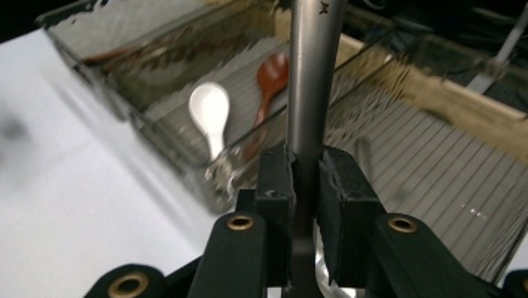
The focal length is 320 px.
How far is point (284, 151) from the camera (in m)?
0.10
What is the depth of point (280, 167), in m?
0.09
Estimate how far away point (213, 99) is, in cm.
36.0
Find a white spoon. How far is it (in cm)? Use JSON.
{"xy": [208, 99], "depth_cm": 36.0}
